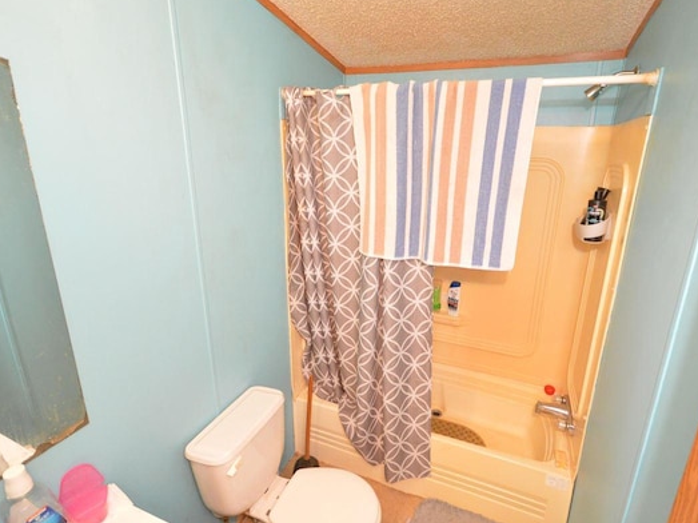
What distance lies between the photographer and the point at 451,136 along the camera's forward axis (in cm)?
119

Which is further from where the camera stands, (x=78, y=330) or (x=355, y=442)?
(x=355, y=442)

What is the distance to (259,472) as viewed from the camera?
1303 millimetres

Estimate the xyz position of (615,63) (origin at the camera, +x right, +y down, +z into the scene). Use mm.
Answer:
(1313, -974, 1500)

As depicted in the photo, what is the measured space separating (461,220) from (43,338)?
129 centimetres

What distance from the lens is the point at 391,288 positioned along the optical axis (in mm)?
1431

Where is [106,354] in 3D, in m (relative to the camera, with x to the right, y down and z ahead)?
(-0.65, 0.25, 0.90)

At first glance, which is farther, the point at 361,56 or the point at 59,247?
the point at 361,56

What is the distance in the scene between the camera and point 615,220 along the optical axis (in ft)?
4.05

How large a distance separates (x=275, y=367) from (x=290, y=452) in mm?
619

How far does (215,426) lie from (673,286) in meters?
1.46

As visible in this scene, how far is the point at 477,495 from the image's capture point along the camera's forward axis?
61.8 inches

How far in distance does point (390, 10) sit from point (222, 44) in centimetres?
64

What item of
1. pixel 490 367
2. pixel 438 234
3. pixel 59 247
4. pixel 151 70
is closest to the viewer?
pixel 59 247

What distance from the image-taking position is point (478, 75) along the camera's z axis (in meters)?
1.74

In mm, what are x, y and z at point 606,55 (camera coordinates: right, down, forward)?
(1255, -1004, 1486)

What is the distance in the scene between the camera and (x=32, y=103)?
70 cm

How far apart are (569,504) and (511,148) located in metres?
1.53

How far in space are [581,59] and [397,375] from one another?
70.9 inches

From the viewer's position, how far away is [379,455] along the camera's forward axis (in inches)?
67.1

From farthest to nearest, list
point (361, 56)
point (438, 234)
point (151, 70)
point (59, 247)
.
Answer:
point (361, 56) > point (438, 234) > point (151, 70) > point (59, 247)

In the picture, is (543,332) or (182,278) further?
(543,332)

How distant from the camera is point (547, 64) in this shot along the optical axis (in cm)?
160
